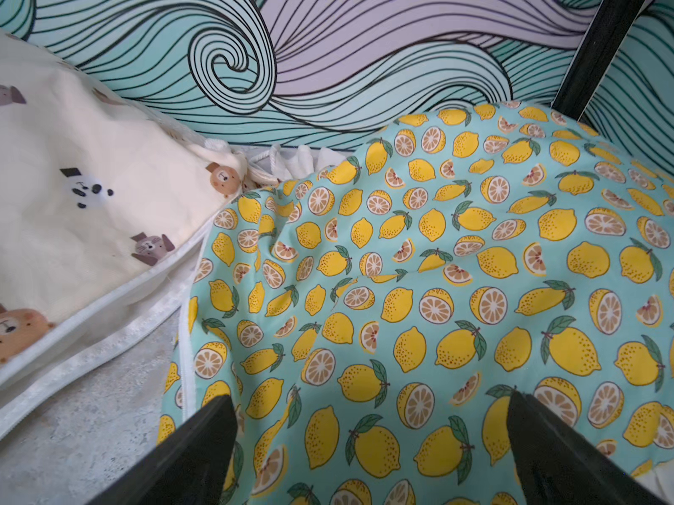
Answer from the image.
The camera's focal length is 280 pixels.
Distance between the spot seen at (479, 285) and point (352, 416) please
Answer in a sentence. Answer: As the crow flies, the spot seen at (479, 285) to point (352, 416) is 10.0cm.
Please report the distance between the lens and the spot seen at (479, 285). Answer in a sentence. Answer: In camera coordinates, the spot seen at (479, 285) has a depth of 16.5cm.
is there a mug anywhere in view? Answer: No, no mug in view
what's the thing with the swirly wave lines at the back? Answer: It's a flat surface or sheet printed with teal and purple waves outlined in black.
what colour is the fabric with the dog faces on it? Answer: Cream / off-white
